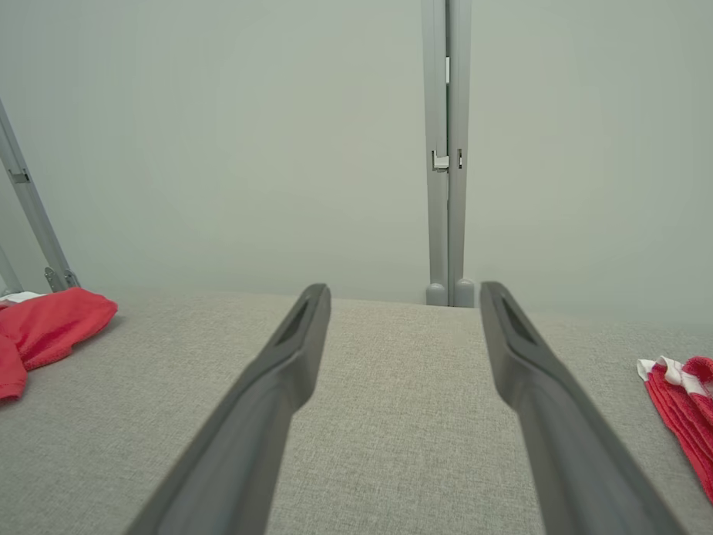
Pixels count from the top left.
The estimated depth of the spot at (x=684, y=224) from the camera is 580 millimeters.
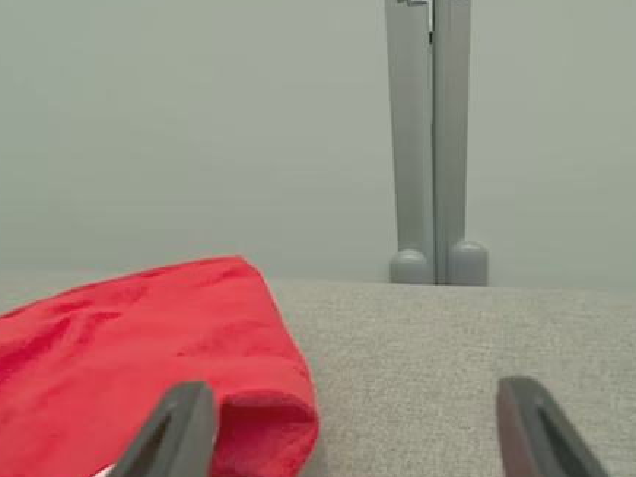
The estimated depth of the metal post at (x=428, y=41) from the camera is 638 millimeters.
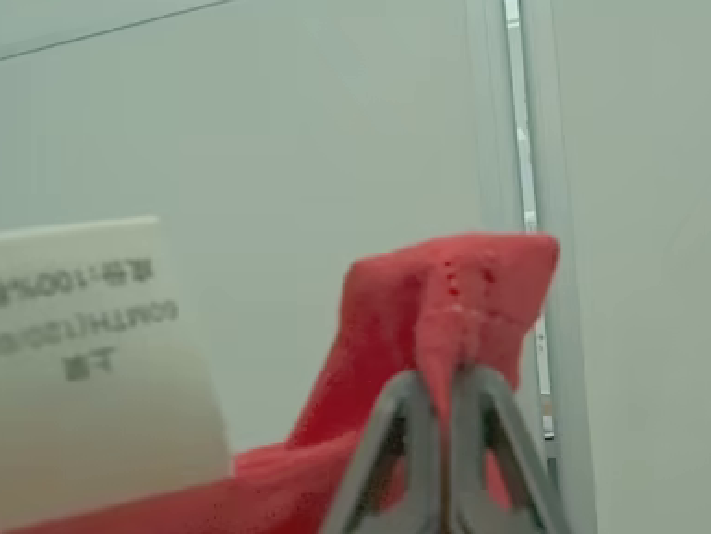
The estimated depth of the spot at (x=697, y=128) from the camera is 767 millimeters.
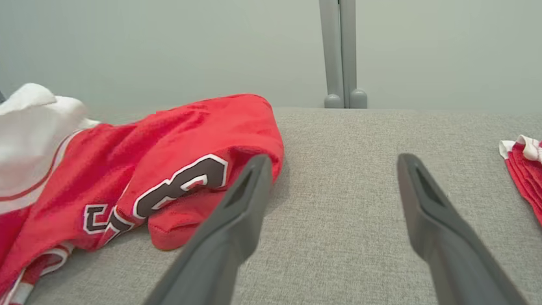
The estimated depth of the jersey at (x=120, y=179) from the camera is 259 millimeters.
